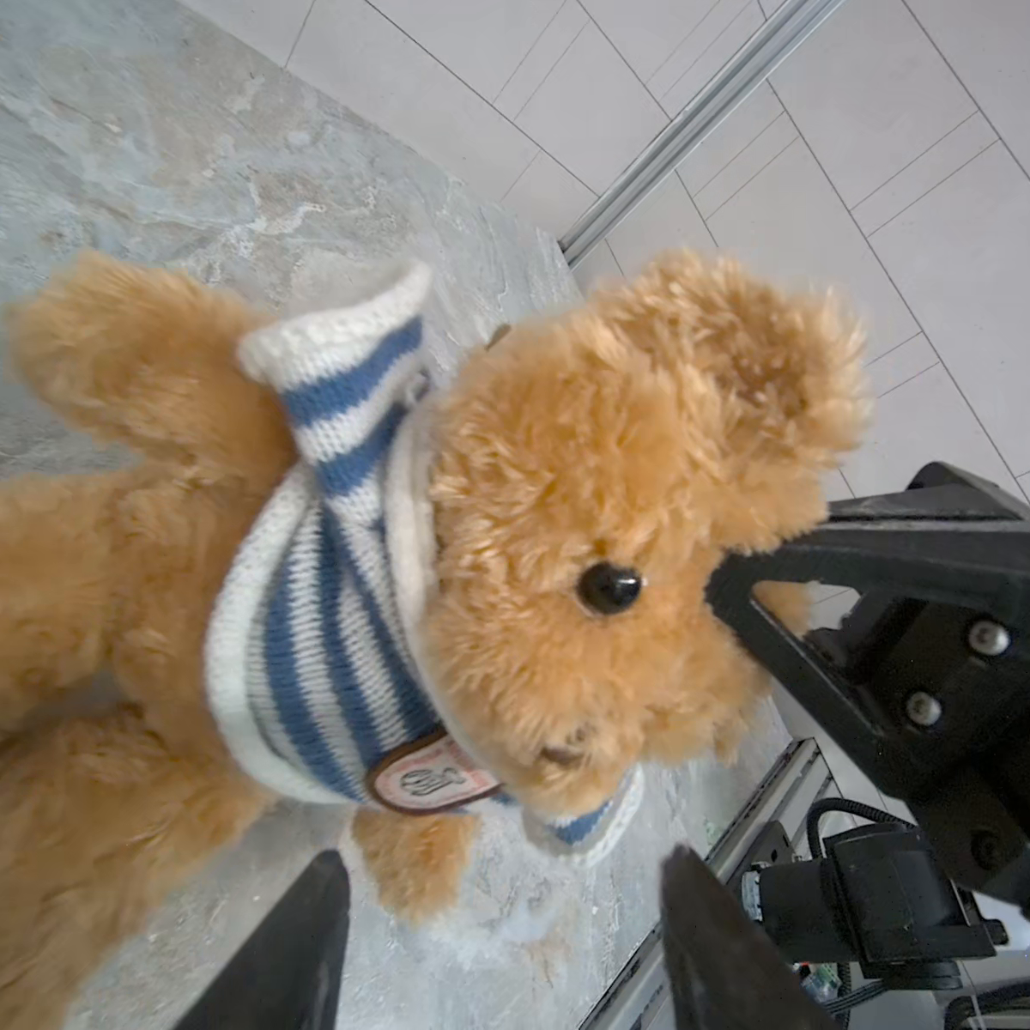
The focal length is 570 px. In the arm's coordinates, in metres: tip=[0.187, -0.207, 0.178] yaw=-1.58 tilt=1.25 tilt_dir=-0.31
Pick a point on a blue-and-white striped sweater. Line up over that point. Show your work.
Blue-and-white striped sweater: at (322, 699)
Going straight down, the gripper lands at: (146, 965)
Gap right in the picture ≈ -0.018 m (measured parallel to the ground, though from here the point appears right of the landing spot)
Gap up in the picture ≈ 0.038 m
Picture right, in the arm's axes = (cos(yaw), sin(yaw)) = (cos(-1.58), sin(-1.58)) = (-0.009, -1.000)
Picture up, in the arm's axes = (-sin(yaw), cos(yaw)) = (1.000, -0.009)
Move = gap right · picture right + gap up · picture up = -0.018 · (-0.009, -1.000) + 0.038 · (1.000, -0.009) = (0.038, 0.018) m
Target = tip + move = (0.187, -0.207) + (0.038, 0.018) = (0.225, -0.189) m
Length of the move = √(0.038² + 0.018²) = 0.042 m
Lined up before the move (within 0.02 m)? 0.042 ≥ 0.02, so no
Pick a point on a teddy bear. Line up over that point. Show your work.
Teddy bear: at (379, 584)
Going straight down, the gripper lands at: (146, 965)
Gap right in the picture ≈ -0.021 m (measured parallel to the ground, though from here the point appears right of the landing spot)
Gap up in the picture ≈ 0.053 m
Picture right, in the arm's axes = (cos(yaw), sin(yaw)) = (cos(-1.58), sin(-1.58)) = (-0.009, -1.000)
Picture up, in the arm's axes = (-sin(yaw), cos(yaw)) = (1.000, -0.009)
Move = gap right · picture right + gap up · picture up = -0.021 · (-0.009, -1.000) + 0.053 · (1.000, -0.009) = (0.053, 0.021) m
Target = tip + move = (0.187, -0.207) + (0.053, 0.021) = (0.240, -0.186) m
Length of the move = √(0.053² + 0.021²) = 0.057 m
Lined up before the move (within 0.02 m)? 0.057 ≥ 0.02, so no
